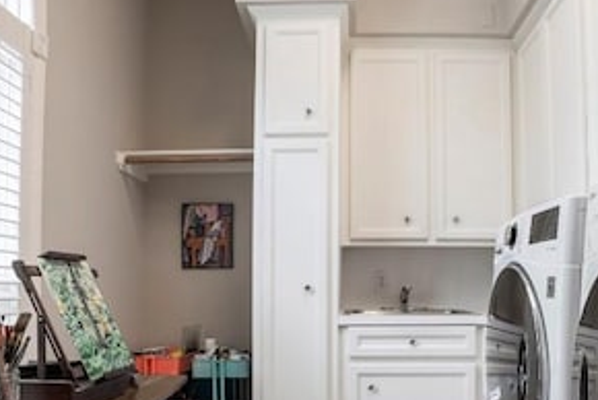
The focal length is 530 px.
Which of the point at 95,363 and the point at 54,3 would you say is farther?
the point at 54,3

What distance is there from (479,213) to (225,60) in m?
1.68

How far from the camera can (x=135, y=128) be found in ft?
9.91

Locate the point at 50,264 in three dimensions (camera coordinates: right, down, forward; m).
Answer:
(-0.64, 0.18, 1.41)

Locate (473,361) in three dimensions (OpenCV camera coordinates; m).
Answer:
(0.80, 0.74, 2.25)

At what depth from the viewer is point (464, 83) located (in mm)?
2784

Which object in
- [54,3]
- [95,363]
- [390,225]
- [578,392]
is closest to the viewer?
[578,392]

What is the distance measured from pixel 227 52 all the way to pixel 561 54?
183 cm

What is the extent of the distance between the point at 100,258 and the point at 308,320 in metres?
1.00

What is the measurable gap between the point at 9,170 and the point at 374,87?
1.74 m

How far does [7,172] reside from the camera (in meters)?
1.85

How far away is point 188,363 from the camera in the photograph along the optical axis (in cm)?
255

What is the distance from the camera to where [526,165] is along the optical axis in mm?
2495

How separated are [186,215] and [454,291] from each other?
5.18 ft

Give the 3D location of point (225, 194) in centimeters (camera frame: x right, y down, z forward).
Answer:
(-40, 0, 305)

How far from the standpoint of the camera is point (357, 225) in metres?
2.74

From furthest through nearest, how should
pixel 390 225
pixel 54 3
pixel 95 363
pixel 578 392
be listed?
pixel 390 225 > pixel 54 3 > pixel 95 363 > pixel 578 392

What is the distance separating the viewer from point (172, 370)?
2437 mm

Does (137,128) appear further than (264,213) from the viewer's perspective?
Yes

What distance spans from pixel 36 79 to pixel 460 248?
2.14 m

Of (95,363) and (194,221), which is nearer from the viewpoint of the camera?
(95,363)

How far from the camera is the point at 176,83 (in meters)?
3.22

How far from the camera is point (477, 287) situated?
9.32 feet
